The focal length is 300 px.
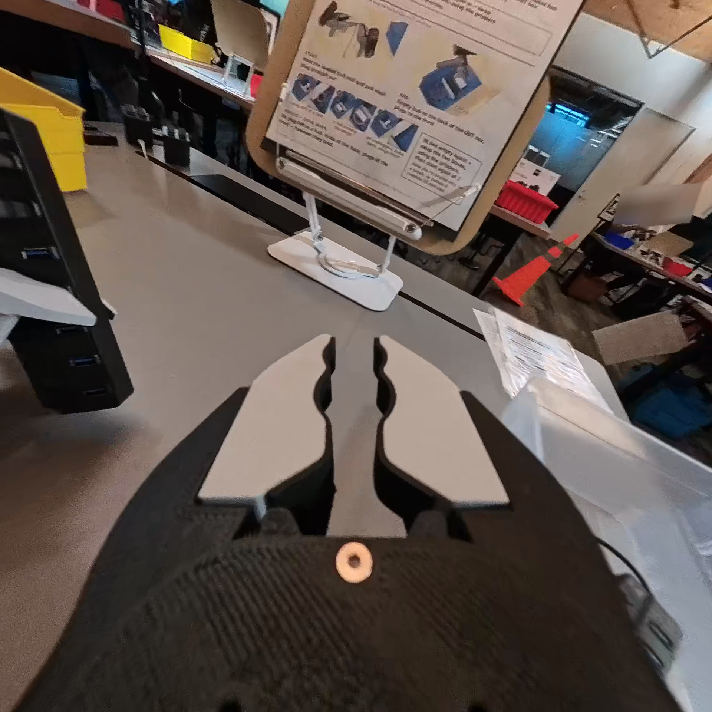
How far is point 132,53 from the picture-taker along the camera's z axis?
182.3 centimetres

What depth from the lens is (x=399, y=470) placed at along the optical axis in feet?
0.232

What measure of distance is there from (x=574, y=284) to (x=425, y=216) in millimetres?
4334

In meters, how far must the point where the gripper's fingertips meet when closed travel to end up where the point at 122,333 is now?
0.268

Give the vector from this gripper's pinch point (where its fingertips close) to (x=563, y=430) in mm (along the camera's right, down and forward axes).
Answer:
(220, 86, 171)

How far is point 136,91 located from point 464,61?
121.91 inches

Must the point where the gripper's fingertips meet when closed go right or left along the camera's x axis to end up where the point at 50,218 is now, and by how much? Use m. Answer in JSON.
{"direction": "left", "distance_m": 0.166}

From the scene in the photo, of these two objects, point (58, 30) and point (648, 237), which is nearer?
point (58, 30)

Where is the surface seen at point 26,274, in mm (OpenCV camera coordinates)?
(-184, -45, 167)

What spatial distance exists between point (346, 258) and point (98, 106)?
313.4cm

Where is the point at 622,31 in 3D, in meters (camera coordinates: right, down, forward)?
(4.106, -5.005, 4.610)

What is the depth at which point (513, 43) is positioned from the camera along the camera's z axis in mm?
343

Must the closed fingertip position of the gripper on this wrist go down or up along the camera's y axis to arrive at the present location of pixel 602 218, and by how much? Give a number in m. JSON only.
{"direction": "up", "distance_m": 1.808}

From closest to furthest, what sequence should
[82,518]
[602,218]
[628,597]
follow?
[82,518] < [628,597] < [602,218]

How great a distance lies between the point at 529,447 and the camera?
23.6cm

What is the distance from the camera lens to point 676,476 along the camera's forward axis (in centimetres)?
29.7

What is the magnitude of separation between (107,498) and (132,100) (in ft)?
10.956

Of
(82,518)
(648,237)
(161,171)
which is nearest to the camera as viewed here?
(82,518)

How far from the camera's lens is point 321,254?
21.39 inches

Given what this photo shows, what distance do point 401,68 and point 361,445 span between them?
43.8 centimetres

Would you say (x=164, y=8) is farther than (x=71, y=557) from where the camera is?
Yes

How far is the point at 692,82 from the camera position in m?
4.606

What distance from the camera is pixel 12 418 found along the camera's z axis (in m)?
0.209

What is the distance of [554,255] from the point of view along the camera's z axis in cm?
263.4

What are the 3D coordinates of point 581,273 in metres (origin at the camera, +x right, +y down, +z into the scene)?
(2.850, -1.047, 3.773)

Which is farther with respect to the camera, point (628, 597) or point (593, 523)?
point (593, 523)

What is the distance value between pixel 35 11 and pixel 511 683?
985 millimetres
